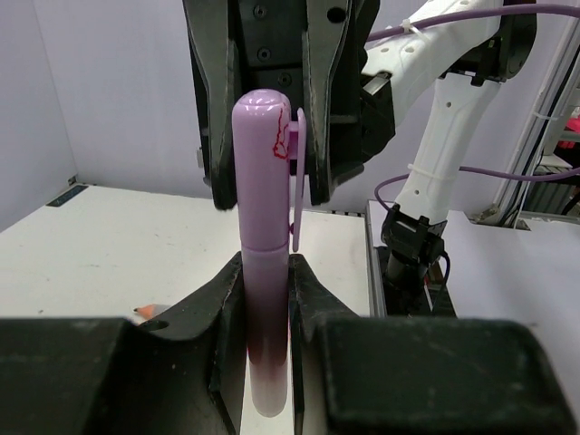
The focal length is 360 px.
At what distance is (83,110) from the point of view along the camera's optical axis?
82.7 centimetres

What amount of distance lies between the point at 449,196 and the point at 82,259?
1.992 ft

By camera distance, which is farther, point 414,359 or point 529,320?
point 529,320

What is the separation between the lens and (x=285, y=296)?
122 millimetres

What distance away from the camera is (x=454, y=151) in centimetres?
45.1

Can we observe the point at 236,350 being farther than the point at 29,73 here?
No

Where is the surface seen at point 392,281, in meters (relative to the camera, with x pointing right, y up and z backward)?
(0.178, -0.098, -0.577)

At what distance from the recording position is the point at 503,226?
0.797 meters

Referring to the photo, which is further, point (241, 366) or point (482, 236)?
point (482, 236)

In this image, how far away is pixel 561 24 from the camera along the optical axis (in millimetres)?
618

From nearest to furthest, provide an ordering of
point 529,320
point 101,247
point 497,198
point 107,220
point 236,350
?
point 236,350, point 529,320, point 101,247, point 107,220, point 497,198

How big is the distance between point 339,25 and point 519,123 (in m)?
0.742

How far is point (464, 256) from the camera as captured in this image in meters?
0.690

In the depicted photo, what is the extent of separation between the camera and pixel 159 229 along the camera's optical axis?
28.08 inches

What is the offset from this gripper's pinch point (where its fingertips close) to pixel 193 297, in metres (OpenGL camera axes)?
(-0.019, -0.004, 0.053)

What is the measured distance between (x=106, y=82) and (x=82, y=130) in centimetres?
14.3

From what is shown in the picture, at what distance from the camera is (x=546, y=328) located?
542 mm

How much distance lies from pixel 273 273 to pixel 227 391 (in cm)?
3.7

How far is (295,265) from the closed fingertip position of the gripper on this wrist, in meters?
0.027

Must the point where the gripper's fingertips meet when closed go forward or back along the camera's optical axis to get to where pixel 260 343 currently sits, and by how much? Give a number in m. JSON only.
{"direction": "back", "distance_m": 0.022}

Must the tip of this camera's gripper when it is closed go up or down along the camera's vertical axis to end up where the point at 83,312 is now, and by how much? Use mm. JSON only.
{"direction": "down", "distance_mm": 118}

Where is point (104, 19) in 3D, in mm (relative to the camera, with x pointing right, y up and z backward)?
(-367, 414, -723)

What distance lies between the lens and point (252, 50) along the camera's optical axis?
0.160 meters

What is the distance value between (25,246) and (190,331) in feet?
2.399

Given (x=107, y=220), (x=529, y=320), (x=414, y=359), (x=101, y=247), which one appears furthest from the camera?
(x=107, y=220)

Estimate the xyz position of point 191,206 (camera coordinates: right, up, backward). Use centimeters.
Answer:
(-20.6, 3.3, -80.1)

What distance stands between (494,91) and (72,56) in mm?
818
